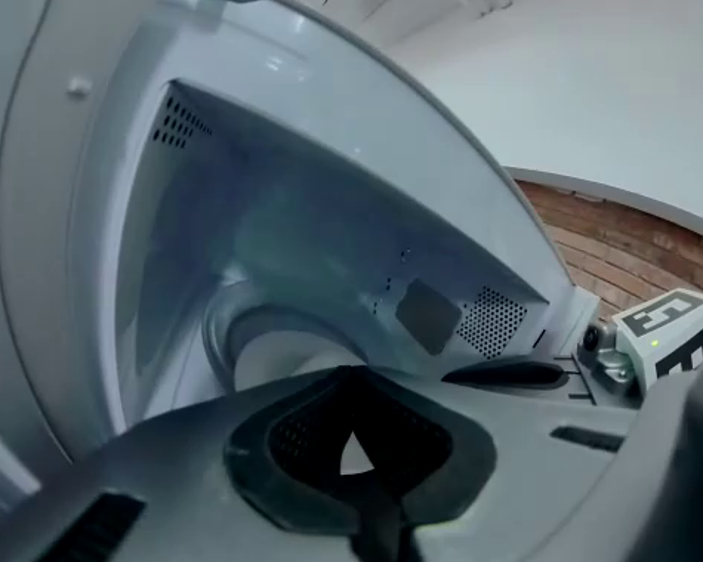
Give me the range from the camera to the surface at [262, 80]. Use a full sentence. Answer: In camera coordinates, the surface at [262, 80] has a depth of 1.7 inches.
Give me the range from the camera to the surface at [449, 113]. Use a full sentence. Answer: In camera coordinates, the surface at [449, 113] has a depth of 2.4 inches.
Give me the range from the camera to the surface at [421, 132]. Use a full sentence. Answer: In camera coordinates, the surface at [421, 132] has a depth of 2.5 inches.
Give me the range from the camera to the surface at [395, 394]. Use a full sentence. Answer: In camera coordinates, the surface at [395, 394] has a depth of 3.4 inches.
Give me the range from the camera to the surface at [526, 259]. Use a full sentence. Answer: In camera coordinates, the surface at [526, 259] has a depth of 4.7 inches.
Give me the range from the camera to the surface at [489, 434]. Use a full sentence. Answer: In camera coordinates, the surface at [489, 434] has a depth of 2.0 inches.
